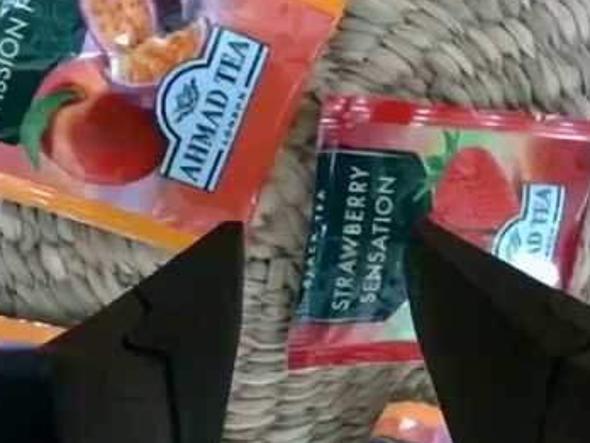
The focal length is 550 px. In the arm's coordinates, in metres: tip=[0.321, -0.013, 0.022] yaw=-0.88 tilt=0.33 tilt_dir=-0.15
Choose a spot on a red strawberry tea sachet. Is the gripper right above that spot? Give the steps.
Red strawberry tea sachet: pixel (470, 189)
Going straight down, the gripper lands at: (308, 228)
Error right in the picture ≈ 0.039 m
Error up in the picture ≈ 0.008 m
Picture right, in the arm's axes = (cos(yaw), sin(yaw)) = (cos(-0.88), sin(-0.88)) = (0.637, -0.771)
Picture up, in the arm's axes = (-sin(yaw), cos(yaw)) = (0.771, 0.637)
Move = error right · picture right + error up · picture up = 0.039 · (0.637, -0.771) + 0.008 · (0.771, 0.637) = (0.031, -0.025) m
New position = tip + move = (0.321, -0.013) + (0.031, -0.025) = (0.352, -0.038) m
Distance to move = √(0.031² + (-0.025)²) = 0.040 m
Lined up (within 0.02 m)? 0.040 ≥ 0.02, so no
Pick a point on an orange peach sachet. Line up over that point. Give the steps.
Orange peach sachet: pixel (102, 43)
Going straight down, the gripper lands at: (308, 228)
Error right in the picture ≈ -0.043 m
Error up in the picture ≈ 0.041 m
Picture right, in the arm's axes = (cos(yaw), sin(yaw)) = (cos(-0.88), sin(-0.88)) = (0.637, -0.771)
Picture up, in the arm's axes = (-sin(yaw), cos(yaw)) = (0.771, 0.637)
Move = error right · picture right + error up · picture up = -0.043 · (0.637, -0.771) + 0.041 · (0.771, 0.637) = (0.004, 0.059) m
New position = tip + move = (0.321, -0.013) + (0.004, 0.059) = (0.325, 0.046) m
Distance to move = √(0.004² + 0.059²) = 0.059 m
Lined up already (within 0.02 m)? 0.059 ≥ 0.02, so no
